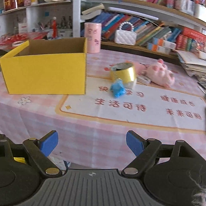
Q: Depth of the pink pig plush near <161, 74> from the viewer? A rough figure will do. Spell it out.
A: Seventeen inches.
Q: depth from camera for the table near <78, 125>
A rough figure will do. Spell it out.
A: Eleven inches.
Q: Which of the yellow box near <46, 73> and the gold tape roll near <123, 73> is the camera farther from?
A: The gold tape roll.
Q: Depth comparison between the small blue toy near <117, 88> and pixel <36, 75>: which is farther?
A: The small blue toy near <117, 88>.
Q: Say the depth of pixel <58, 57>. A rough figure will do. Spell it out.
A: Eleven inches.
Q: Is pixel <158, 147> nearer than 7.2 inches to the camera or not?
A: Yes.
